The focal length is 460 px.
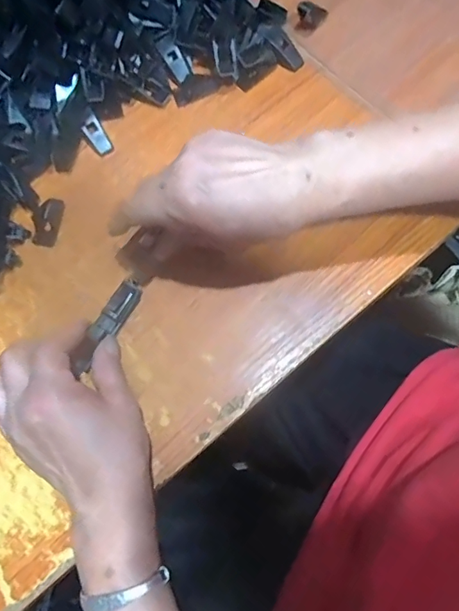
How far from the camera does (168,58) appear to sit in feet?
1.369

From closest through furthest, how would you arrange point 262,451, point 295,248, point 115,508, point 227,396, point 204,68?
1. point 115,508
2. point 227,396
3. point 295,248
4. point 204,68
5. point 262,451

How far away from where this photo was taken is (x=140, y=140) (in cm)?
41.3

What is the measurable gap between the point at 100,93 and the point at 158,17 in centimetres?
8.2

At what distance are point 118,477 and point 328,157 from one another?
0.232 m

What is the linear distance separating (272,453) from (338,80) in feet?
1.209

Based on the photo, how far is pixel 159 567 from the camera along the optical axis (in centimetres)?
27.3

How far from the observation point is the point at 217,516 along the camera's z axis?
443mm

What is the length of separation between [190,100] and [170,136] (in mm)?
43

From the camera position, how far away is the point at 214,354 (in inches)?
13.91

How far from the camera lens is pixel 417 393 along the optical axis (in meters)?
0.428

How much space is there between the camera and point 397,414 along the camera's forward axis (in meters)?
0.426

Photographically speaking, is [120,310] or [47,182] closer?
[120,310]

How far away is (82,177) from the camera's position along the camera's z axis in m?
0.407

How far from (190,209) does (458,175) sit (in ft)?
0.533

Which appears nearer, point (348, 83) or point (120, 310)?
point (120, 310)

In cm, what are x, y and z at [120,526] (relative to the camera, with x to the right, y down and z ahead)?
(-6.4, 12.9, 27.0)

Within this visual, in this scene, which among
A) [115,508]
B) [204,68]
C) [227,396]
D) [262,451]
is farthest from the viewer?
[262,451]

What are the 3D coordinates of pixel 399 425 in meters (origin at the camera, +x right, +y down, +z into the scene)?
(0.152, 0.108, 0.416)

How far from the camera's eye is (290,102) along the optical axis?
41.4cm

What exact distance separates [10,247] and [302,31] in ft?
1.078

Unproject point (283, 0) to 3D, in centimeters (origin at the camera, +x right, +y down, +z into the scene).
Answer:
(5.2, -29.4, 44.6)

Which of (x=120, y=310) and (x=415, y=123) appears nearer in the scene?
(x=415, y=123)
